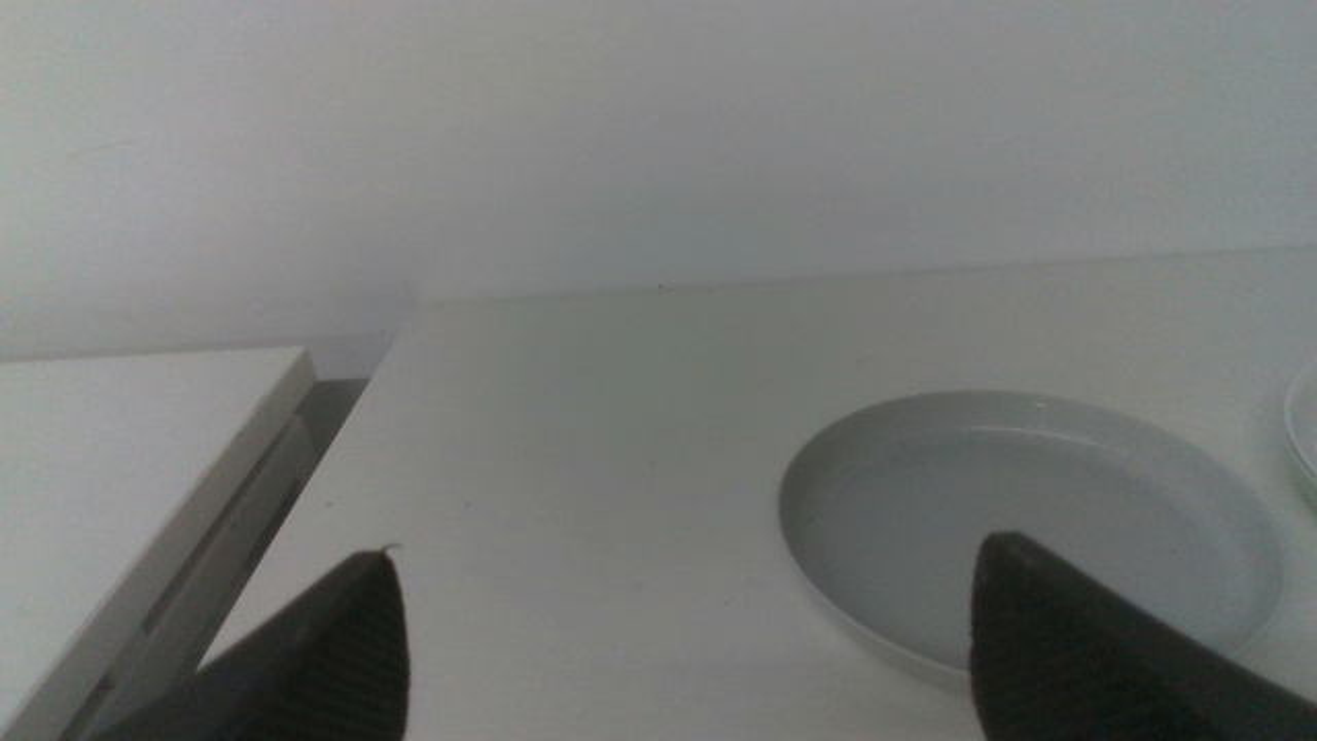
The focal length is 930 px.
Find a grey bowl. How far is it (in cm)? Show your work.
Pixel: (1029, 515)
Endpoints: (789, 546), (1259, 504)
Span in pixels = sqrt((1259 - 789)**2 + (546 - 504)**2) = 472 px
True span ~ 18.1 cm
Distance from the camera = focal length * true span / span in pixels = 930 * 18.1 / 472 = 35.7 cm
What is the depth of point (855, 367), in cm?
51.5
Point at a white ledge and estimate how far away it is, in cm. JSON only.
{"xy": [124, 474], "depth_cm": 47.9}
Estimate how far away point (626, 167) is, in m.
0.600
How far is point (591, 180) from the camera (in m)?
0.604
